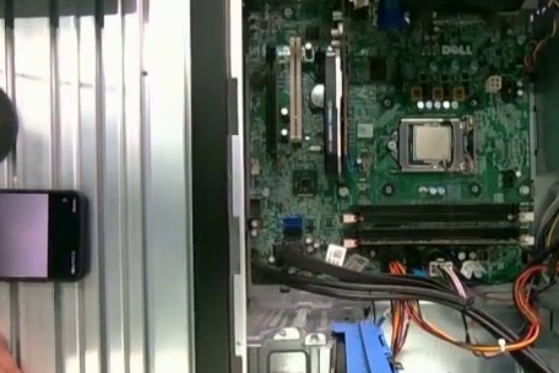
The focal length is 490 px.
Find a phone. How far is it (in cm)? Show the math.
Position in the image: (5, 233)
Edge pixels: (18, 190), (18, 280)
Size in pixels = 280 − 190 = 90 px
Physical size ≈ 7.7 cm
Depth = focal length × physical size ÷ size in pixels = 490 × 7.7 ÷ 90 = 41.9 cm
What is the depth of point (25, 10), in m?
0.427
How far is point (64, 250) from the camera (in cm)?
41.5
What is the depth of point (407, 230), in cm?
41.0
